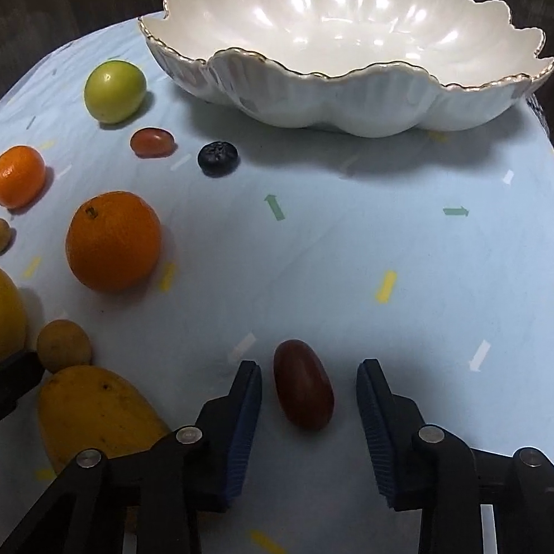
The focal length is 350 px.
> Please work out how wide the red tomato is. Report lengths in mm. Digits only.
19
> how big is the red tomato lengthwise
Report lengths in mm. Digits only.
34
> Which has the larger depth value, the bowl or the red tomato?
bowl
